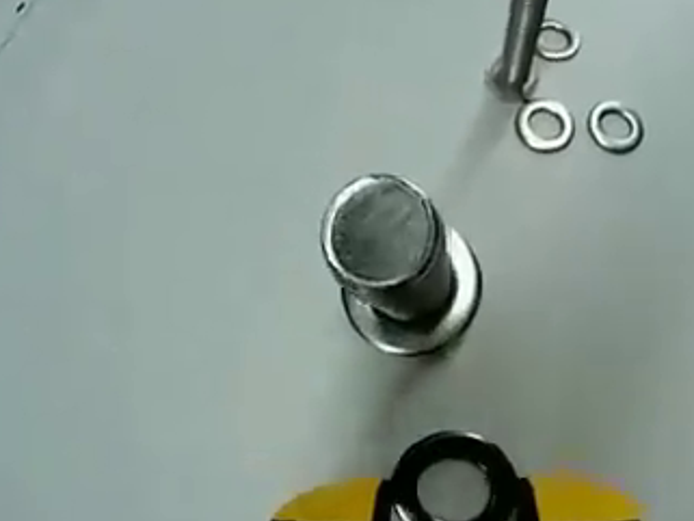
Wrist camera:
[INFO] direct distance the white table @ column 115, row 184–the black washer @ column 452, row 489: 16.5 cm
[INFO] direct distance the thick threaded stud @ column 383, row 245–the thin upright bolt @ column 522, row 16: 8.0 cm
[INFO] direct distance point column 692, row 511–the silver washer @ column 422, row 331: 10.6 cm
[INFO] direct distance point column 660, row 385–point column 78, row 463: 21.3 cm
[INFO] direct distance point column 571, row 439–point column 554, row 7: 15.3 cm
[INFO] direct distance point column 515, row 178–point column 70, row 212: 17.8 cm
